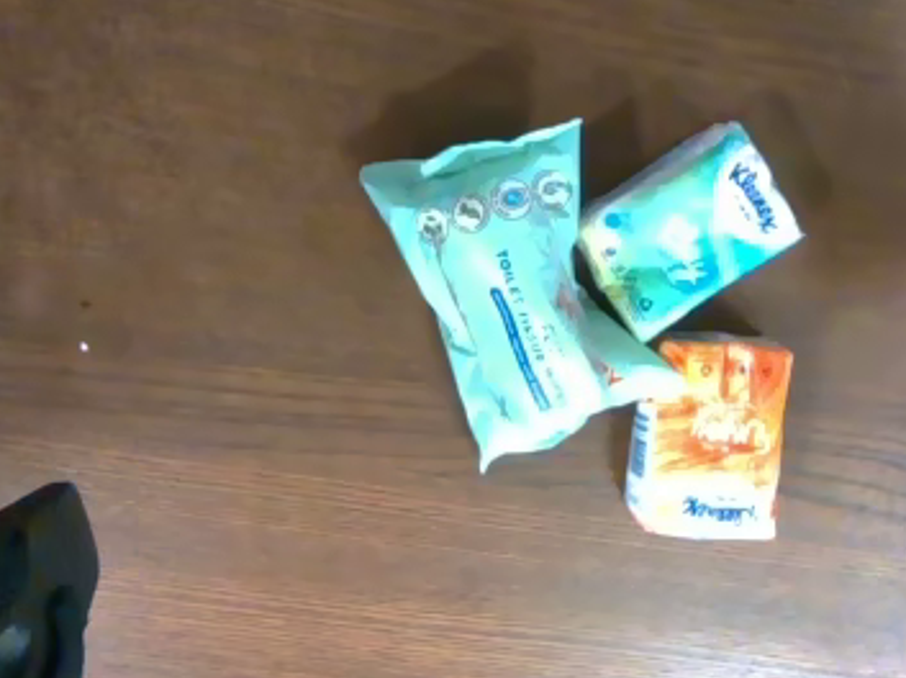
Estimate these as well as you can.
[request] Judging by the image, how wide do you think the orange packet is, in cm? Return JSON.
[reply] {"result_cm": 5.6}
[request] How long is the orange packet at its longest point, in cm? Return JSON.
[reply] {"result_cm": 7.9}
